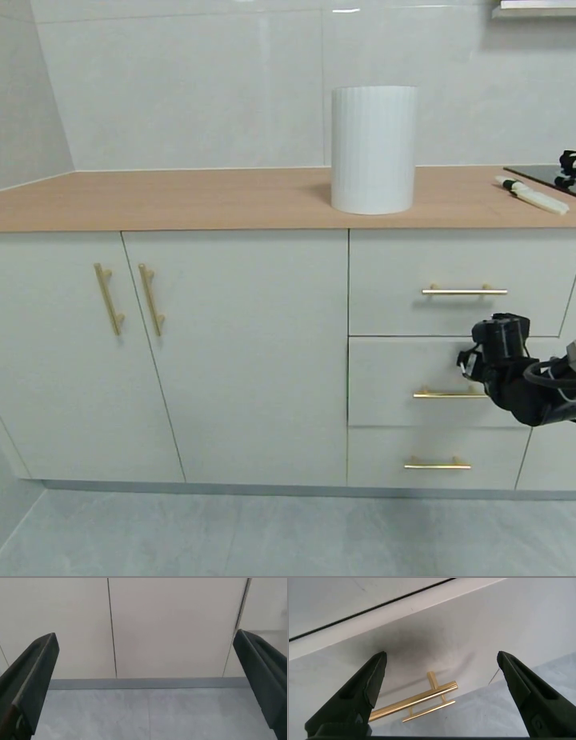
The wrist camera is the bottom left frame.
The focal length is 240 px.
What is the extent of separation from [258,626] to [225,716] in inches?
14.58

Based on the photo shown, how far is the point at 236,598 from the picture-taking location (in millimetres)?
758

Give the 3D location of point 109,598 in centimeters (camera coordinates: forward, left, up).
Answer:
(73.5, 10.7, 19.1)

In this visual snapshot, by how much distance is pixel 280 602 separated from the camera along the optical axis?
0.783 metres

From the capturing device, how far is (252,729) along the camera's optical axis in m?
0.920

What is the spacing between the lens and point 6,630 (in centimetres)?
77.8

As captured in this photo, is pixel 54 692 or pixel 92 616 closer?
pixel 92 616

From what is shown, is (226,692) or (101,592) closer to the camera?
(101,592)

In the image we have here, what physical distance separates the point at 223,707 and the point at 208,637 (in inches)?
12.95

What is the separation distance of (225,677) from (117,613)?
1.699 feet

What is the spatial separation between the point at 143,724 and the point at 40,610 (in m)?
0.561

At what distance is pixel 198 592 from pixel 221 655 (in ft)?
0.937

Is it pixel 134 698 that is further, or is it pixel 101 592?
pixel 134 698

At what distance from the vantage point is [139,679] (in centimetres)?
102.6

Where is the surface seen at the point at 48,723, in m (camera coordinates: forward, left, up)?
(0.912, 0.376, -0.251)

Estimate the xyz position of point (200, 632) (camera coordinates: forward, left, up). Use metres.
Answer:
(0.834, -0.198, 0.095)

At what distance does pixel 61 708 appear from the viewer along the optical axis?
97.1cm

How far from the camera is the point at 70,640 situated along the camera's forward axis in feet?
2.712

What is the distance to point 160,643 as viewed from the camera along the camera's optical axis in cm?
85.7

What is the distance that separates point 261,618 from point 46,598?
0.718m

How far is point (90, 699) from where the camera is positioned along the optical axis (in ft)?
3.326
